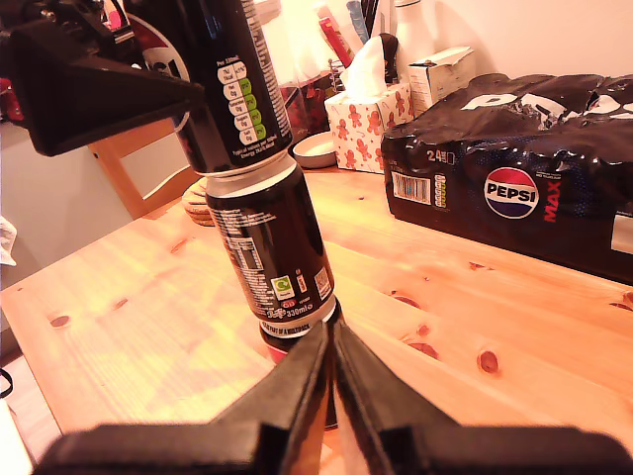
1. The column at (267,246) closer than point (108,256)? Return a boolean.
true
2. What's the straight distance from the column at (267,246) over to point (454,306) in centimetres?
25.3 centimeters
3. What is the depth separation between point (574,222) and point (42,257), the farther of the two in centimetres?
116.2 centimeters
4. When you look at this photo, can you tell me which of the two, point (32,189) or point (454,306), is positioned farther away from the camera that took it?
point (32,189)
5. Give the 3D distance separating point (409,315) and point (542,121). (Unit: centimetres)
25.7 centimeters
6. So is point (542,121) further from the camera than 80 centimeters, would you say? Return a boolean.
false
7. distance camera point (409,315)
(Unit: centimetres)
45.4 centimeters
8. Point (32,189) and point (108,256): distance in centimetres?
101.8 centimeters
